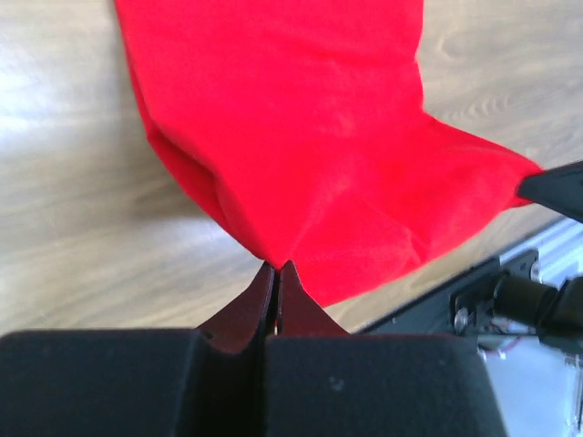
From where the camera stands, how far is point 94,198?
0.21 meters

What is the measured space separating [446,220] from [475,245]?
256 millimetres

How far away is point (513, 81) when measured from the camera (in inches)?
16.72

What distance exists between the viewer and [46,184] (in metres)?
0.20

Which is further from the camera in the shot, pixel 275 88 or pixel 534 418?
pixel 534 418

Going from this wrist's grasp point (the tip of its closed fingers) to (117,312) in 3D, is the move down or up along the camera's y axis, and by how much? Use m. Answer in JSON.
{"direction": "down", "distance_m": 0.040}

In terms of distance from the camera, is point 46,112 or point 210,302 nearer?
point 46,112

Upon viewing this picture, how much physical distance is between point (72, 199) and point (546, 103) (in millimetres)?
558

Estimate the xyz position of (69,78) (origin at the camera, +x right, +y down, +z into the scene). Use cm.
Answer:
(-12.5, -8.0, 19.7)

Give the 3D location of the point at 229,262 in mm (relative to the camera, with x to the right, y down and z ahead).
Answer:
(-49, 30, 270)

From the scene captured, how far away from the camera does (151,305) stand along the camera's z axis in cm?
24.5

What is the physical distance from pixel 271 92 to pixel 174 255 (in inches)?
5.25

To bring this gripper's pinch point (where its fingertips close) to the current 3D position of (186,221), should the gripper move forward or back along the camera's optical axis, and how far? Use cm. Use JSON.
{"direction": "forward", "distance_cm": 9.7}

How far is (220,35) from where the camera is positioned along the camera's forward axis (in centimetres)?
22.8

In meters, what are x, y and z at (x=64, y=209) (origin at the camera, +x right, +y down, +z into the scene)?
(-0.135, -0.008, 0.207)

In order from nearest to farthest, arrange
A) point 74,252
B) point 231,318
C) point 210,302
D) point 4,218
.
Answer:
point 231,318, point 4,218, point 74,252, point 210,302

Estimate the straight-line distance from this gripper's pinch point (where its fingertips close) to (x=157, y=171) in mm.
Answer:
127

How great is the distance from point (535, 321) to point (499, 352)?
0.12 metres

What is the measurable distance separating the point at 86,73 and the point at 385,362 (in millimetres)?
232

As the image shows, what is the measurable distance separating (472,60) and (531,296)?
0.940 ft

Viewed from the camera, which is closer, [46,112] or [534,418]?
[46,112]

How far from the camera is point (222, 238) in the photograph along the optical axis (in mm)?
264

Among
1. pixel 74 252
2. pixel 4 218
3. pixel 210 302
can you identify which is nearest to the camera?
pixel 4 218

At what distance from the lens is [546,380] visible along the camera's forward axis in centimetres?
59.0

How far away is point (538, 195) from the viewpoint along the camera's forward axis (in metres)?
0.24

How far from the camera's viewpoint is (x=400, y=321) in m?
0.39

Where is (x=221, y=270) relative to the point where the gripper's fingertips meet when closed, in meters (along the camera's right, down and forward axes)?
(-0.048, 0.017, 0.119)
